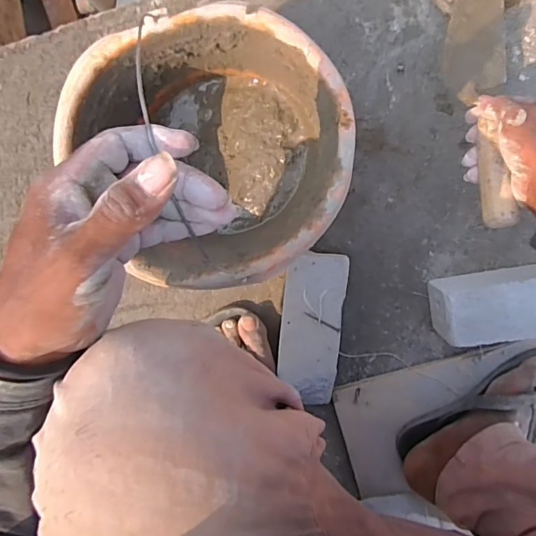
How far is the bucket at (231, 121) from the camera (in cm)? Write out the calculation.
Endpoints: (52, 144), (355, 144)
Physical span: about 30.9 cm
Apparent span = 355 - 52 = 303 px
Focal length: about 450 px
Distance from the camera = focal length * physical span / apparent span = 450 * 30.9 / 303 = 45.9 cm
